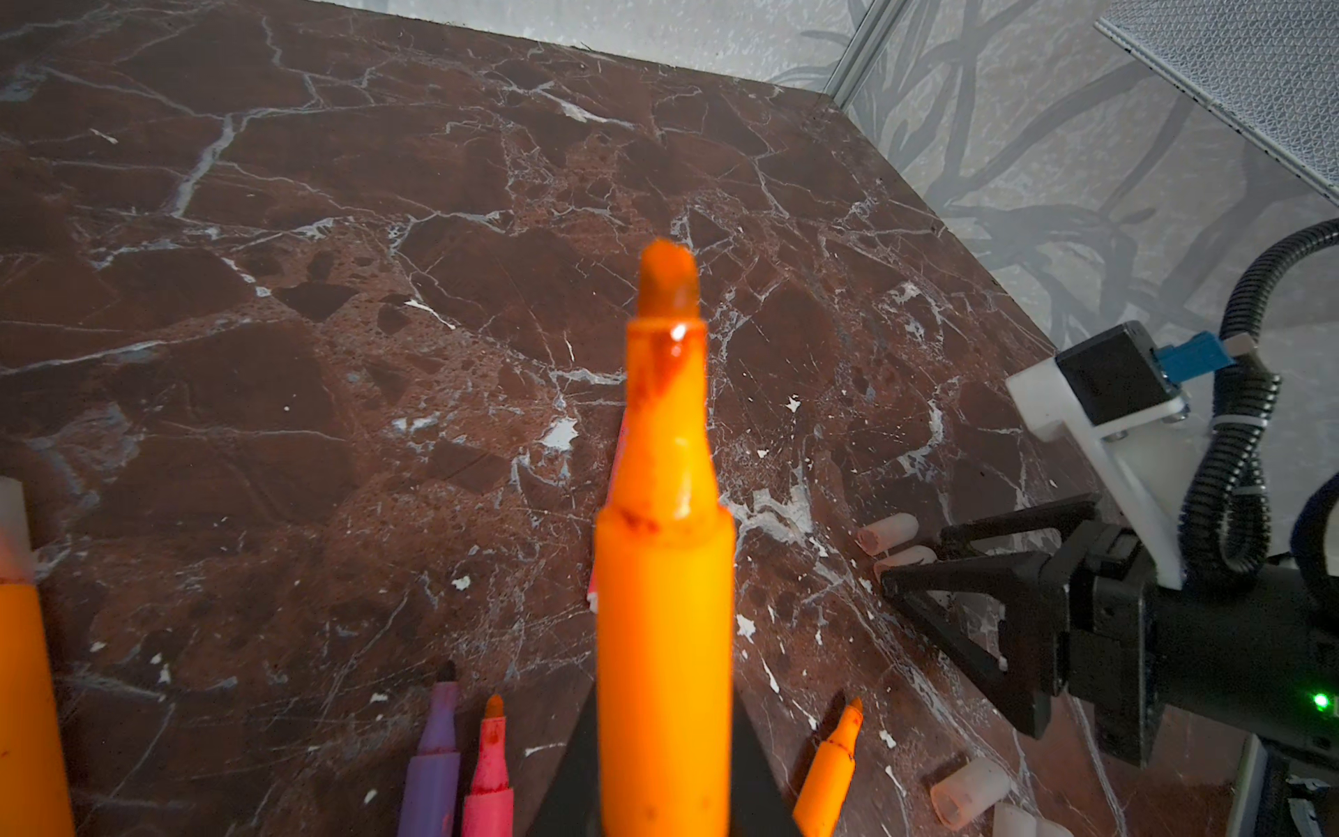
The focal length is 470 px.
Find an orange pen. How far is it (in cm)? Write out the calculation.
Location: (662, 524)
Opposite edges: (595, 538), (734, 538)
Span in pixels = 734 - 595 = 139 px
Physical span ≈ 1.6 cm
Distance from the camera = focal length · physical span / span in pixels = 470 · 1.6 / 139 = 5.4 cm
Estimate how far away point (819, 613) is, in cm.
23.9
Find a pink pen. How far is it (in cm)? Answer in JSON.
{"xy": [490, 792], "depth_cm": 14.9}
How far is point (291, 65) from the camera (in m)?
0.298
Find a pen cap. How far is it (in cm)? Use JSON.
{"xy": [978, 786], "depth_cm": 6.4}
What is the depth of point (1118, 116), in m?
0.495
